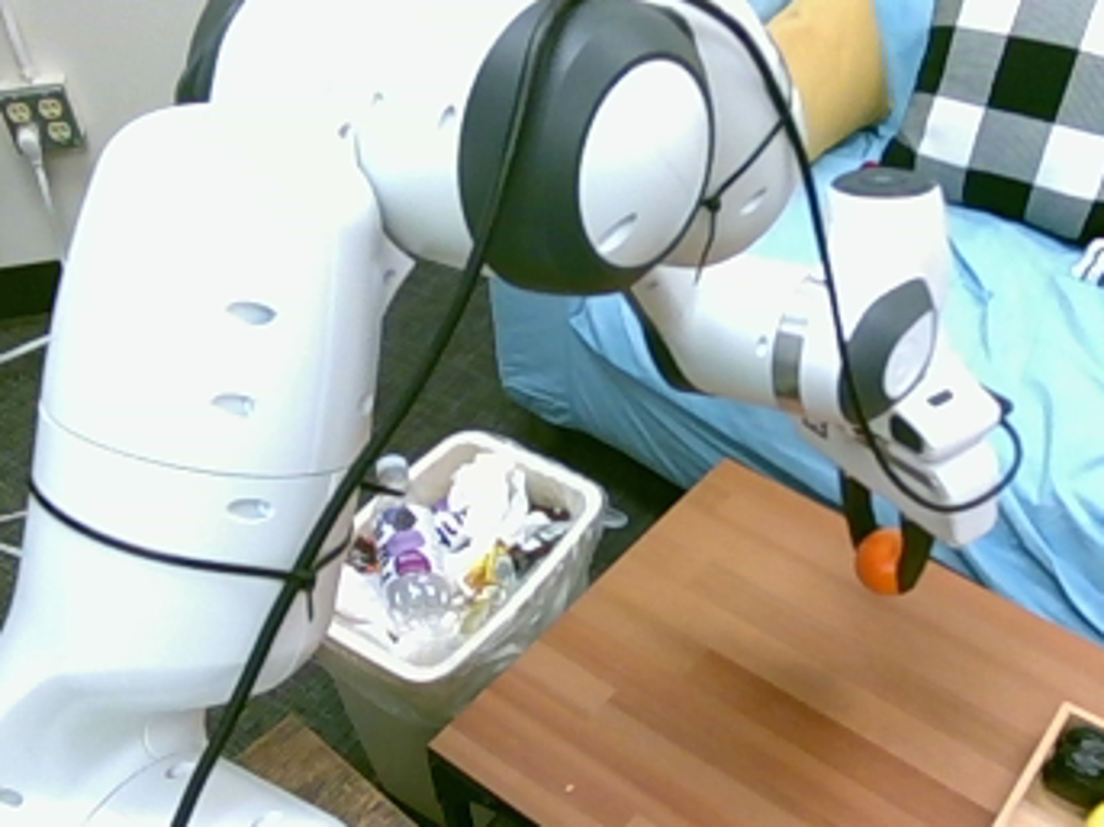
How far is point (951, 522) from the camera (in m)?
0.89
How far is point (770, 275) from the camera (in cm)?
79.2
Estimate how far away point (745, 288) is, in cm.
79.2
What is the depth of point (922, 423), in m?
0.85
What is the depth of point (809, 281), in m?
0.78
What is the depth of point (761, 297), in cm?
78.5
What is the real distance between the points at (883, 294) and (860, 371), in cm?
4.8
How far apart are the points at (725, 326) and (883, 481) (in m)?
0.22
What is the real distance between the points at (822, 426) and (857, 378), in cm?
23.6
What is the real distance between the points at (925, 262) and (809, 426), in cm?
23.3
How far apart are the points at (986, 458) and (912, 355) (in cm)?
13.3
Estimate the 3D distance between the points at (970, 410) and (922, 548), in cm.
14.7
